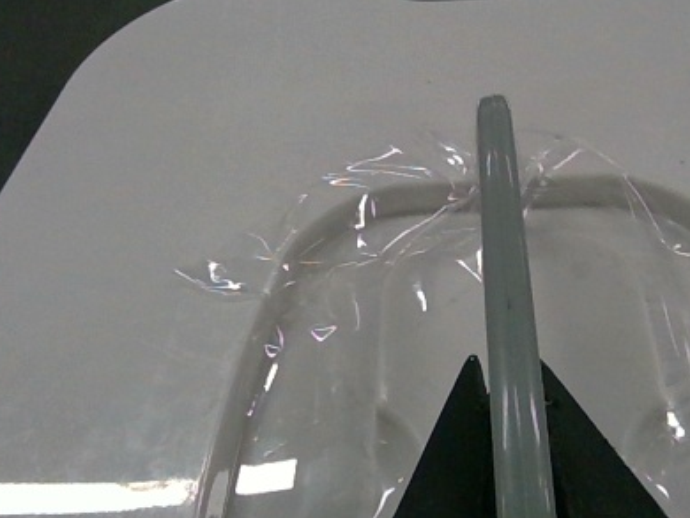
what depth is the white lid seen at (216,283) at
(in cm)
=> 14.4 centimeters
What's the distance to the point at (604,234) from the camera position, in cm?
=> 13.7 centimeters
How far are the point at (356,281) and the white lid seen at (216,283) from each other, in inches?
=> 1.1 inches
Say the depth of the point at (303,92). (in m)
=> 0.181 meters
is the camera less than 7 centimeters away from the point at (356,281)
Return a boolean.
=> false
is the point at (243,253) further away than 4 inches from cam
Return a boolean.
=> true
